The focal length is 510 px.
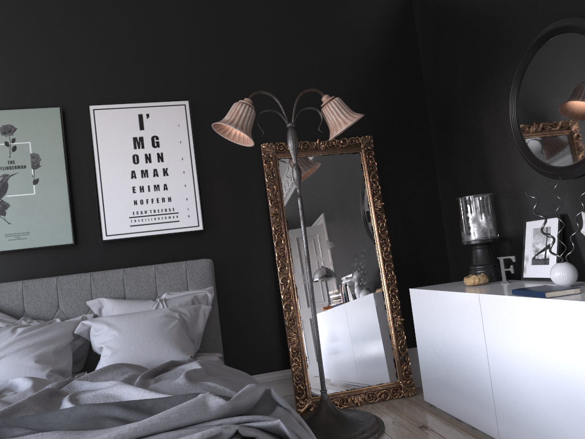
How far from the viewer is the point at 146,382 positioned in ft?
8.51

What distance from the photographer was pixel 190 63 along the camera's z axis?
4164mm

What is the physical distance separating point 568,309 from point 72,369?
10.1ft

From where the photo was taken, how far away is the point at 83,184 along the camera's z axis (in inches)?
154

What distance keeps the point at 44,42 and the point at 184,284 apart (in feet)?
7.13

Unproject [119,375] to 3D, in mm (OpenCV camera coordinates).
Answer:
(-928, 785, 2720)

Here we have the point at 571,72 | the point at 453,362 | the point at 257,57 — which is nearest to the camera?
the point at 571,72

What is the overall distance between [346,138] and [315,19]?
1.08 metres

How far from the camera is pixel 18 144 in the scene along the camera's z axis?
3.79 metres

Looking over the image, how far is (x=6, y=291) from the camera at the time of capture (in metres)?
3.59

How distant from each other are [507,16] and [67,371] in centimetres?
371

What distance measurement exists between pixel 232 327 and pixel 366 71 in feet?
8.22

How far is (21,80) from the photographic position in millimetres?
3877

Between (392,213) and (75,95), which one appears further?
(392,213)

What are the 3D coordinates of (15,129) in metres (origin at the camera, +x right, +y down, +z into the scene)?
(-2.07, -0.75, 3.79)

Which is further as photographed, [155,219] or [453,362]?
[155,219]

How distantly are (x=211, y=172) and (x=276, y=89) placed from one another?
0.91m

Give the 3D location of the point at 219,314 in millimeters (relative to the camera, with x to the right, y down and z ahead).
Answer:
(-582, 675, 4048)

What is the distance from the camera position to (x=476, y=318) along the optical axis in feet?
9.79

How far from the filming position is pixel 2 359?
3025mm

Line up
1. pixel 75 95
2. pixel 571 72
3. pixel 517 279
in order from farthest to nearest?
1. pixel 75 95
2. pixel 517 279
3. pixel 571 72

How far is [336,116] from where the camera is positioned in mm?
3610

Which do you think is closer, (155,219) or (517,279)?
(517,279)
